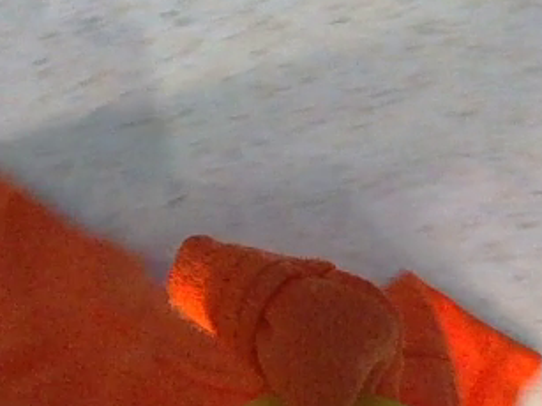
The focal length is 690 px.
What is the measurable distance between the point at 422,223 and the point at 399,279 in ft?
0.072

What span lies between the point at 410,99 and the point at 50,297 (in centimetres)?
14.8

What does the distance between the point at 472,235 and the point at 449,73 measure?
61 millimetres

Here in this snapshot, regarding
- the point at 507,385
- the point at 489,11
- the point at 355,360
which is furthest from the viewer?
the point at 489,11

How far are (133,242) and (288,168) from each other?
0.204 feet

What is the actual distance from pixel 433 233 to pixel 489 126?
4.5 cm

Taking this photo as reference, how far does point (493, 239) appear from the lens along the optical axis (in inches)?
9.56

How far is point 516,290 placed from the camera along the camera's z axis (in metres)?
0.239

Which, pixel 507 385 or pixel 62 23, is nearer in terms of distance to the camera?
pixel 507 385

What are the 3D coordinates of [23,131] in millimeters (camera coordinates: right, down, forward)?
(-92, -27, 264)

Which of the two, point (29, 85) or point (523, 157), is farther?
point (29, 85)

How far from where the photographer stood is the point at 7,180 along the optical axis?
0.261 meters

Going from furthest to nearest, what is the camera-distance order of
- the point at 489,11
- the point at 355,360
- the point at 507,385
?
the point at 489,11, the point at 507,385, the point at 355,360

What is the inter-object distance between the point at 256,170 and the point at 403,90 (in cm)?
6.2

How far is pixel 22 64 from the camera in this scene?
268 millimetres

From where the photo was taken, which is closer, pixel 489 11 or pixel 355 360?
pixel 355 360

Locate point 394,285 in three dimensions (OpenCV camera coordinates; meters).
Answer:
(0.044, 0.029, 0.242)

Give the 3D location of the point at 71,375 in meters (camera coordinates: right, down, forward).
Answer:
(-0.068, 0.059, 0.245)

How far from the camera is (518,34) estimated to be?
253 mm

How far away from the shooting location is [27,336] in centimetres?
24.9

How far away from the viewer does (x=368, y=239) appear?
24.7 cm

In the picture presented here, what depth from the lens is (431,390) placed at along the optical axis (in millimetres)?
228

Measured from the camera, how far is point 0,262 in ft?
0.831
